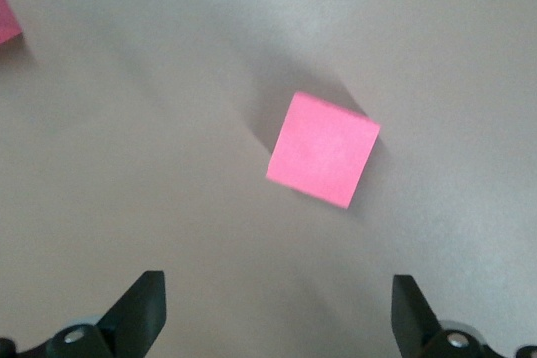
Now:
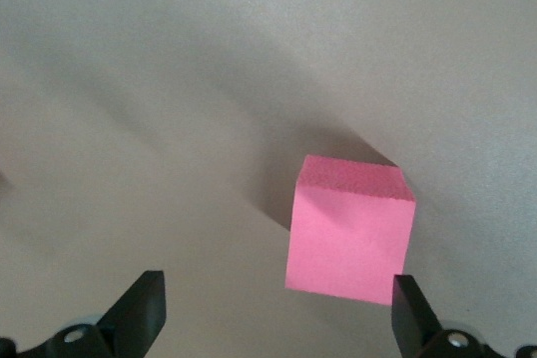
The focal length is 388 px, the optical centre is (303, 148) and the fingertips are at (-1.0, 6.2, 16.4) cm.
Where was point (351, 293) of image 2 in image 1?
[317, 190]
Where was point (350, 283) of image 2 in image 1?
[318, 181]
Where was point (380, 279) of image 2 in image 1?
[343, 183]
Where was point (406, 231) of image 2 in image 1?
[369, 148]
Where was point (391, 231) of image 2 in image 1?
[357, 146]
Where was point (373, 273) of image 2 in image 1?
[338, 176]
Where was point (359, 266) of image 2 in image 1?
[328, 169]
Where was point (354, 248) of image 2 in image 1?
[326, 154]
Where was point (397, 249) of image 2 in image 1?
[359, 159]
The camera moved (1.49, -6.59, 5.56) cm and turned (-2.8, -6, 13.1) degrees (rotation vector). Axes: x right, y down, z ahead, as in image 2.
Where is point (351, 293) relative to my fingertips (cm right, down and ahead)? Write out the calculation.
Match in image 1: (317, 190)
Lens distortion: small
Corrected for the turn = (317, 190) rotated by (2.8, 6, -13.1) degrees = (365, 162)
Disparity in y = 162 − 293 = -131 px
Pixels from centre = 162 − 148 = 14 px
Depth = (focal length × move down − pixels from centre × move ahead) ÷ disparity = (388 × (-6.59) − 14 × 5.56) ÷ (-131) = (-2556.92 − 77.84) ÷ (-131) = -2634.76 ÷ (-131) = 20.1 cm
Right of the camera = (x − centre x) × depth ÷ focal length = (351 − 303) × 20.1 ÷ 388 = 2.5 cm
Down from the camera = (y − centre y) × depth ÷ focal length = (293 − 148) × 20.1 ÷ 388 = 7.5 cm
Offset = (right, down, depth) − fingertips = (2.5, 7.5, 20.1) − (-1.0, 6.2, 16.4) = (3.5, 1.3, 3.7) cm
Between the fingers? no
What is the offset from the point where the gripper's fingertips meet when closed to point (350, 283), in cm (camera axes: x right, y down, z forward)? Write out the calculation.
Match in image 1: (318, 181)
Lens distortion: small
Corrected for the turn = (318, 181) rotated by (2.8, 6, -13.1) degrees = (364, 153)
Disparity in y = 153 − 283 = -130 px
Pixels from centre = 153 − 148 = 5 px
Depth = (focal length × move down − pixels from centre × move ahead) ÷ disparity = (388 × (-6.59) − 5 × 5.56) ÷ (-130) = (-2556.92 − 27.8) ÷ (-130) = -2584.72 ÷ (-130) = 19.9 cm
Right of the camera = (x − centre x) × depth ÷ focal length = (350 − 303) × 19.9 ÷ 388 = 2.4 cm
Down from the camera = (y − centre y) × depth ÷ focal length = (283 − 148) × 19.9 ÷ 388 = 6.9 cm
Offset = (right, down, depth) − fingertips = (2.4, 6.9, 19.9) − (-1.0, 6.2, 16.4) = (3.4, 0.7, 3.5) cm
Between the fingers? no
